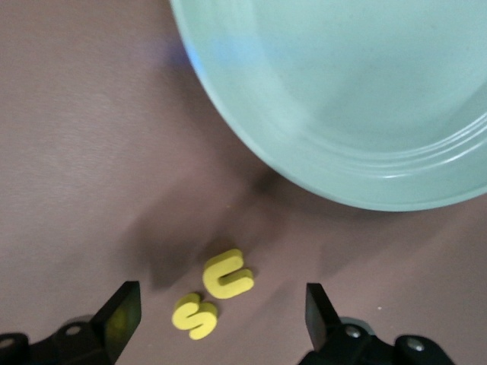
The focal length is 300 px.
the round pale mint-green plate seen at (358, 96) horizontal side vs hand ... right
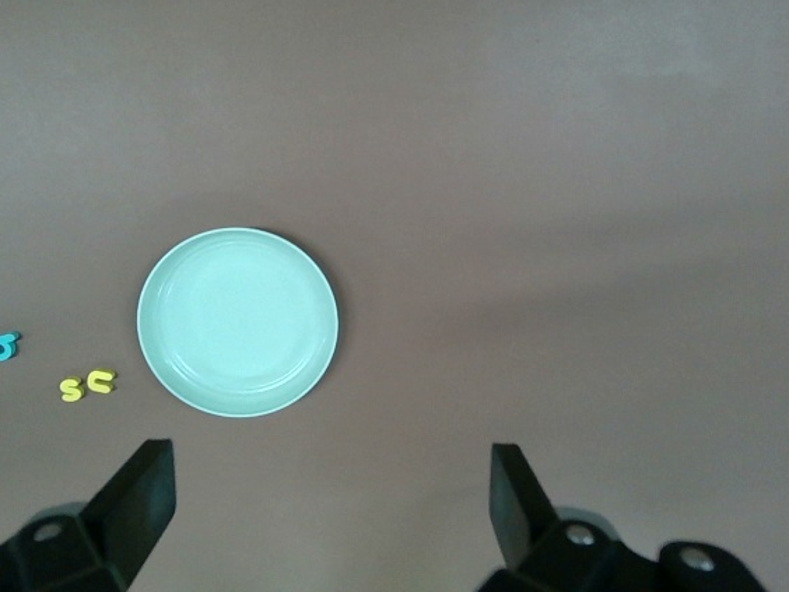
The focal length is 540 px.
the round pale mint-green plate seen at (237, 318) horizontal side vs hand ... left
